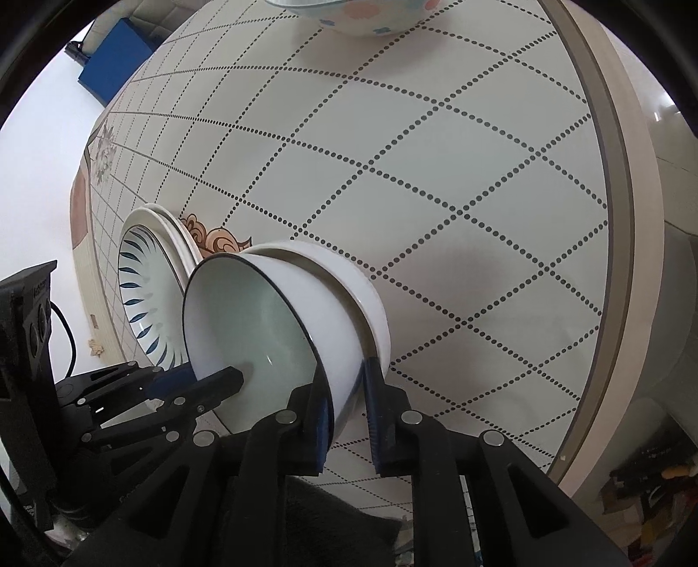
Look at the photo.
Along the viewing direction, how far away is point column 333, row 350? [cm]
about 10 centimetres

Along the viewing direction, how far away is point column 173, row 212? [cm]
about 23 centimetres

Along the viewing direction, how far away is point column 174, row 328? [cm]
about 25 centimetres

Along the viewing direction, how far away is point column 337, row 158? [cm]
about 15 centimetres

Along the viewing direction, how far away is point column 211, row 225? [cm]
about 21 centimetres

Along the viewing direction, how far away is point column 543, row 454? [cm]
about 15 centimetres

